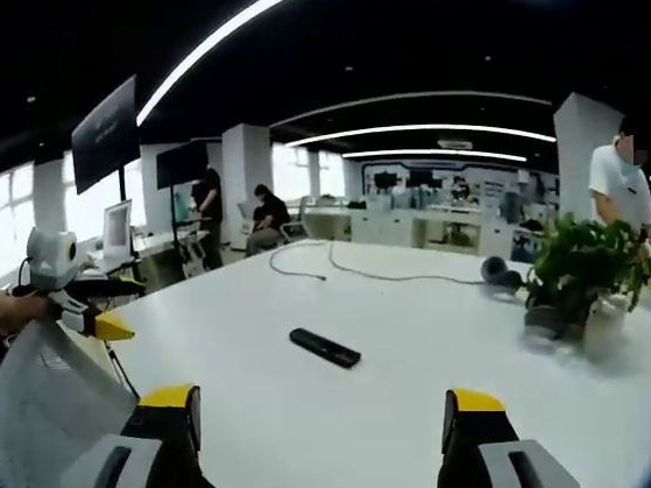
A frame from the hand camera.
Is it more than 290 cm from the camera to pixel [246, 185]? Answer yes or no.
Yes.

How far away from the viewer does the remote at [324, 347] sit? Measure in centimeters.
40.4

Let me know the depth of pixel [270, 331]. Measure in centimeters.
48.8

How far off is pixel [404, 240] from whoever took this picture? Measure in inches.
105.5

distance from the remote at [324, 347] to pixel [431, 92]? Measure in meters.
3.701

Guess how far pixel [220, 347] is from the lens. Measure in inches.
16.7

